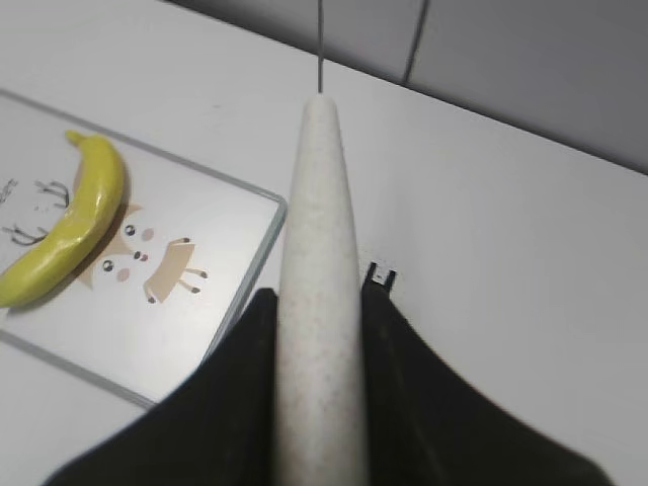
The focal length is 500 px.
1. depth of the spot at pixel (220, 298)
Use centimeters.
45.1 cm
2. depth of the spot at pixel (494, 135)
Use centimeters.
53.1 cm
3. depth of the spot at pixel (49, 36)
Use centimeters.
55.8 cm
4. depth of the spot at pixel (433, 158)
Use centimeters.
51.9 cm
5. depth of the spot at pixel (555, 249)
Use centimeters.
48.7 cm
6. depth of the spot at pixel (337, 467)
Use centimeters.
8.5 cm
